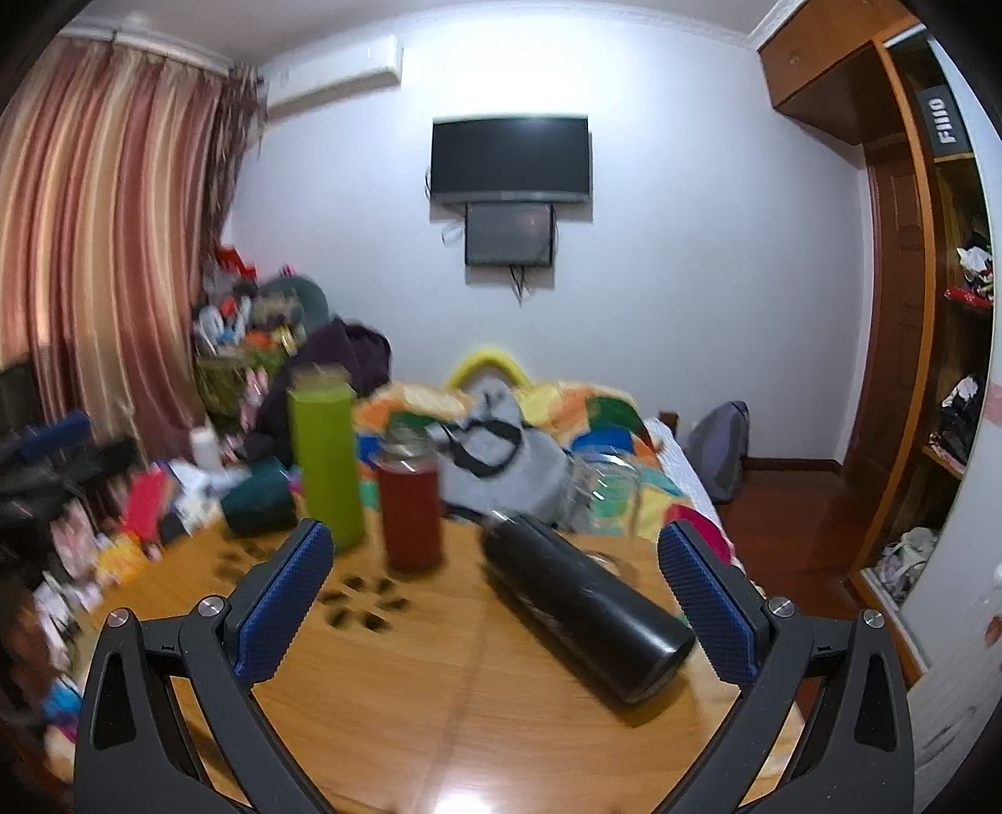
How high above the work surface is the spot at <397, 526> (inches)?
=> 2.0
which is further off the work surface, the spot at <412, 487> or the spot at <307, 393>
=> spot at <307, 393>
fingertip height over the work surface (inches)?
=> 6.4
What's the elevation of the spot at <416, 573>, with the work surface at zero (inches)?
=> 0.0
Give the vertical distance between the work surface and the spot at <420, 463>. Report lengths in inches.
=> 4.4
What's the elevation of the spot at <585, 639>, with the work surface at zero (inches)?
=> 1.4
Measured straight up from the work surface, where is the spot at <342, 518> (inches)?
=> 1.6
